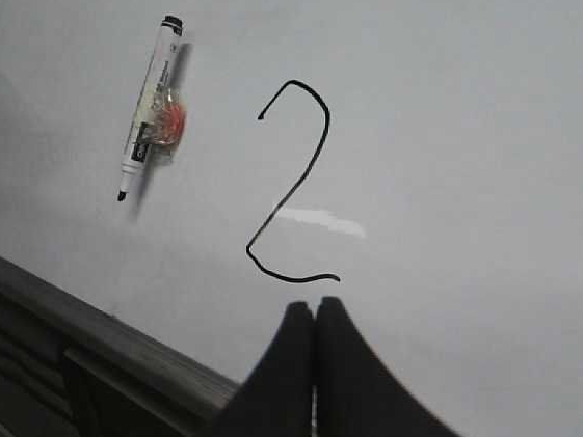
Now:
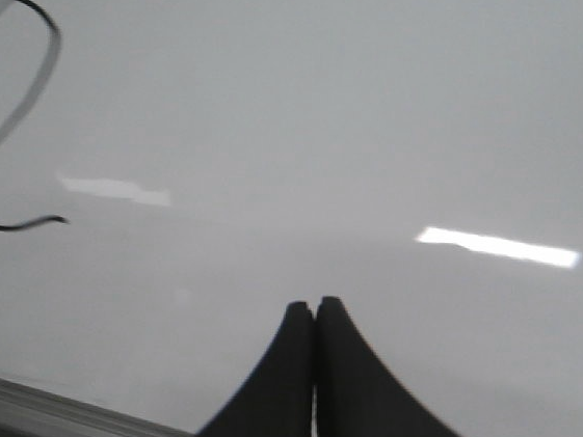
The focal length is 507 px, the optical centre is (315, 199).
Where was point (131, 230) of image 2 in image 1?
[390, 296]
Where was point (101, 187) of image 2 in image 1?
[366, 253]
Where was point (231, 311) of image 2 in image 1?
[485, 390]
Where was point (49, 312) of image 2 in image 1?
hidden
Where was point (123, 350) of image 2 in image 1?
hidden
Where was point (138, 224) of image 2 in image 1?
[397, 291]
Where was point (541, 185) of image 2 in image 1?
out of view
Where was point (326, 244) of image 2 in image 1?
out of view
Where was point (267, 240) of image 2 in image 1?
[528, 325]
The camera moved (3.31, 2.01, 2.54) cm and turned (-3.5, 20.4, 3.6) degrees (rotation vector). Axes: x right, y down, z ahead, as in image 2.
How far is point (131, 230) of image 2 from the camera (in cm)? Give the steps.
In image 1: (390, 296)
Lens distortion: small
Without the rotation = (390, 296) rotated by (3.5, -20.4, -3.6) degrees = (213, 266)
Disparity in x = 213 − 131 = 82 px
Pixels from centre = 213 − 315 = -102 px
Depth = (focal length × move right − pixels from centre × move ahead) / disparity = (507 × 3.31 − (-102) × 2.54) / 82 = (1678.17 − (-259.08)) / 82 = 1937.25 / 82 = 23.6 cm
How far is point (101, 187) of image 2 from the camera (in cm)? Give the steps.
In image 1: (366, 253)
Lens distortion: small
Without the rotation = (366, 253) rotated by (3.5, -20.4, -3.6) degrees = (185, 225)
Disparity in x = 185 − 101 = 84 px
Pixels from centre = 185 − 315 = -130 px
Depth = (focal length × move right − pixels from centre × move ahead) / disparity = (507 × 3.31 − (-130) × 2.54) / 84 = (1678.17 − (-330.2)) / 84 = 2008.37 / 84 = 23.9 cm
